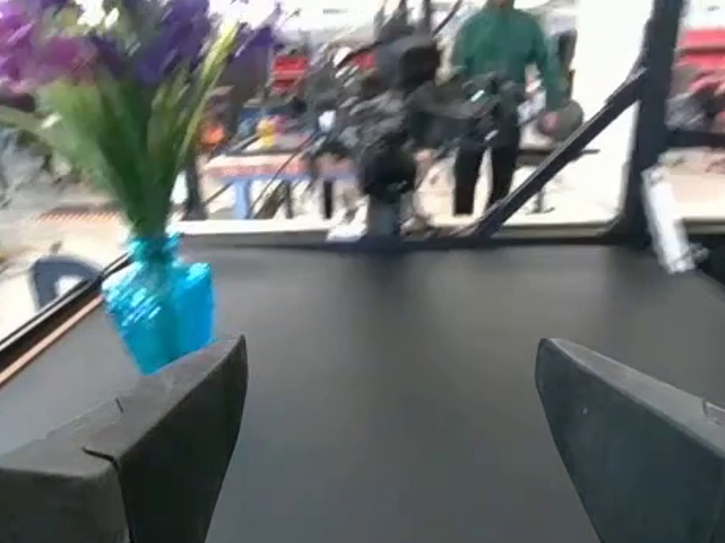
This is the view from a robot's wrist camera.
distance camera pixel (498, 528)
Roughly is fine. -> about 0.29m
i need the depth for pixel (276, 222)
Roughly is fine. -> about 0.87m
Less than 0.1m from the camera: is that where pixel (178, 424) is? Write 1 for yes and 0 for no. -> 1
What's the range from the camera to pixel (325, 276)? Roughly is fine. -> about 0.67m
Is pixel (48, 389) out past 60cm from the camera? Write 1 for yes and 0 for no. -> 0
